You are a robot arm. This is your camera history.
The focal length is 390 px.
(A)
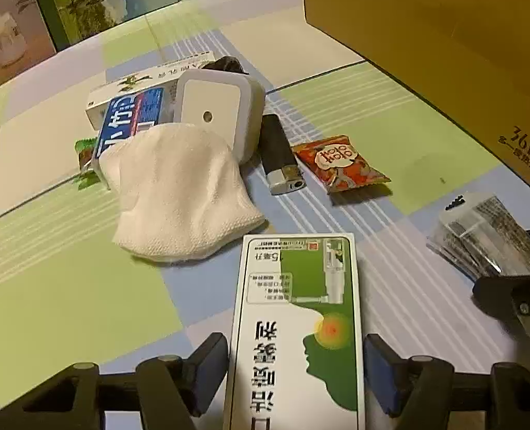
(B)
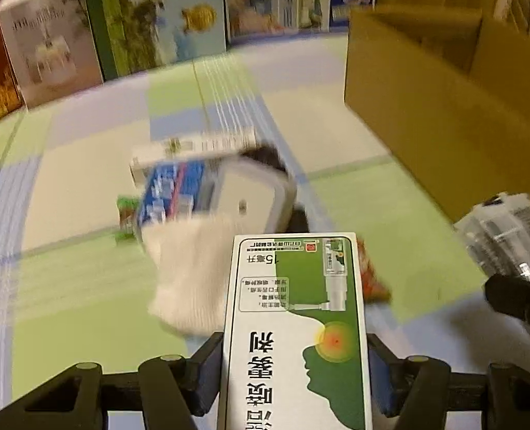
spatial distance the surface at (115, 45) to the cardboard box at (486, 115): 0.510 metres
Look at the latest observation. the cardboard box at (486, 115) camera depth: 0.240 metres
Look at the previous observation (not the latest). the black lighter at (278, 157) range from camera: 0.266 metres
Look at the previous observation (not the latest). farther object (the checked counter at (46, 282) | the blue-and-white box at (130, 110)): the blue-and-white box
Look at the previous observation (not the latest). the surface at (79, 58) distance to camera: 0.457 metres
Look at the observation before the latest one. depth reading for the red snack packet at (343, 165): 0.238 metres
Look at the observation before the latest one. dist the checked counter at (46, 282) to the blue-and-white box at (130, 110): 0.144 metres
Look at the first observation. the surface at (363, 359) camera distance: 0.140 metres
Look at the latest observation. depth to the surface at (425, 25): 0.412 metres
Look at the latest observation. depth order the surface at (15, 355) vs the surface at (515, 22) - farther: the surface at (515, 22)
